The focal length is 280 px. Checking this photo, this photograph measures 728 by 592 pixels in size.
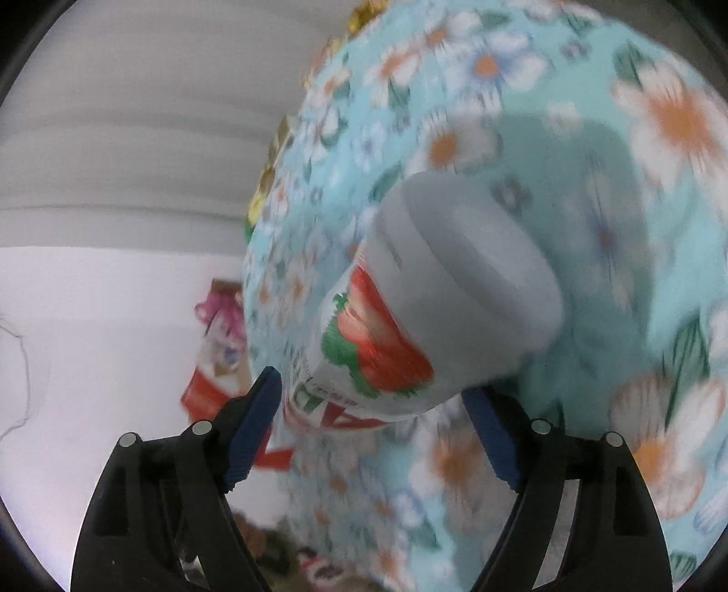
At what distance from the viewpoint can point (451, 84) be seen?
4.43 inches

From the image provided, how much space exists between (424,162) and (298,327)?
0.607ft

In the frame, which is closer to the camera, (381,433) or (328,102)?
(381,433)

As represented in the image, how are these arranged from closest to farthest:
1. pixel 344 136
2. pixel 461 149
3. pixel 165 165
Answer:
1. pixel 461 149
2. pixel 344 136
3. pixel 165 165

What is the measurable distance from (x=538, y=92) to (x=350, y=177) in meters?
0.138

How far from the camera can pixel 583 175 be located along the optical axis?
2.75 inches

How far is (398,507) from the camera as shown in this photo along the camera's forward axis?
0.138 metres

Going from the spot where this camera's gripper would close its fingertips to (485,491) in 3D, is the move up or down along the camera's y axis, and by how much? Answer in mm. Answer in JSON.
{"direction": "down", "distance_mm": 49}

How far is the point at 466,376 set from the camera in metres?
0.077

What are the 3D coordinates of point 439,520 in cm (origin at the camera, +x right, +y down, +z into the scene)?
(3.8, 11.7, 11.2)

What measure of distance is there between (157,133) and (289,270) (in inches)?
38.54

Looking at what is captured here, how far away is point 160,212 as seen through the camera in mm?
942

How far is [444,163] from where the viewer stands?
12.1cm

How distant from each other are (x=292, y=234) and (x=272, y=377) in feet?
0.666

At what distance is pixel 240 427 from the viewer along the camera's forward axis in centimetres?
7.3

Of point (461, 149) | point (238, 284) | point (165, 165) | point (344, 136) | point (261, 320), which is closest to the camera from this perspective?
point (461, 149)

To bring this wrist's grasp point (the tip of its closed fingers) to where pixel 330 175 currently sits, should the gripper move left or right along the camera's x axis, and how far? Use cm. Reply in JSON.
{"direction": "left", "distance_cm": 3.3}

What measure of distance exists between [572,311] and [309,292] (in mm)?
200

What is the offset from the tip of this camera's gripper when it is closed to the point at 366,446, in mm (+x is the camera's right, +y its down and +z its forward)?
(-3, 59, 37)

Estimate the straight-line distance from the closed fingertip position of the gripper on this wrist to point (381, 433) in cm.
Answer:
5.0

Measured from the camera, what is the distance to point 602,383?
6.5cm

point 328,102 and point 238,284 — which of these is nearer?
point 328,102

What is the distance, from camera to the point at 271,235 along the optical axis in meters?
0.326

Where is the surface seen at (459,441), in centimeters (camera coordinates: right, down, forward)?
(4.1, 6.4, 11.1)

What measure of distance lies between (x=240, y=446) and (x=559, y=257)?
0.395 ft

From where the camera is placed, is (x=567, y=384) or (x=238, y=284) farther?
(x=238, y=284)

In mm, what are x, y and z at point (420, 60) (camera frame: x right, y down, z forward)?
(33, -153, 128)
